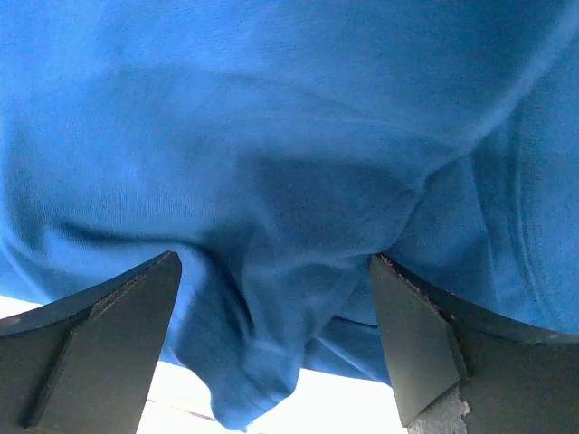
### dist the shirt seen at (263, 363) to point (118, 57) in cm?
around 14.3 centimeters

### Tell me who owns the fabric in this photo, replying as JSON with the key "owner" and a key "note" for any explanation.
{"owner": null, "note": "The photo can't show who owns the fabric."}

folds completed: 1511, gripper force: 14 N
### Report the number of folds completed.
The number of folds completed is 1511.

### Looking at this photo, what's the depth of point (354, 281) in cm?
around 14.5 centimeters

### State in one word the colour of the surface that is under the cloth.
White

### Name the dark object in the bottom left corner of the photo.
A gripper finger

